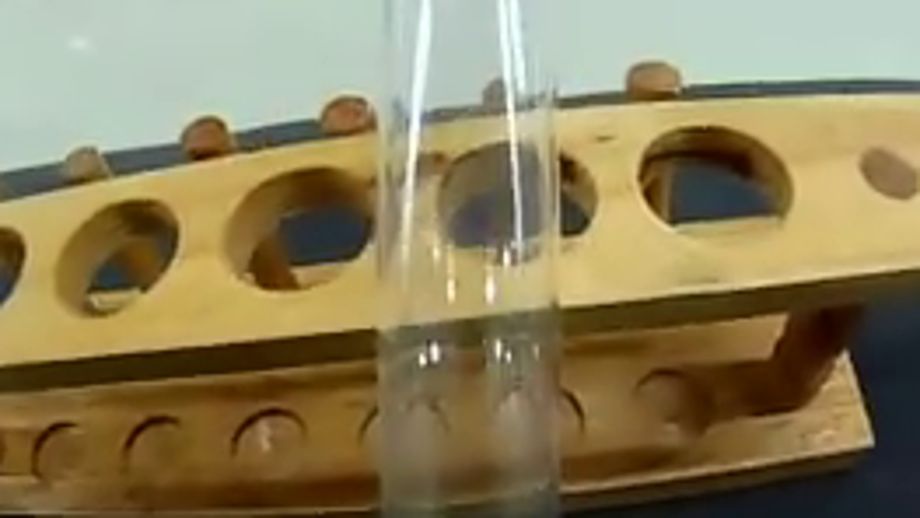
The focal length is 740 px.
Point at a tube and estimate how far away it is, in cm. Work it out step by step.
Position in the image: (473, 169)
Edge pixels: (379, 439), (557, 439)
Size in the image = 557 − 379 = 178 px
Physical size ≈ 2.2 cm
Distance = focal length × physical size / size in the image = 740 × 2.2 / 178 = 9.1 cm
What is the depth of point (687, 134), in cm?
10.6
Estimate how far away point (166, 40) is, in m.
1.635
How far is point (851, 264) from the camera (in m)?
0.091
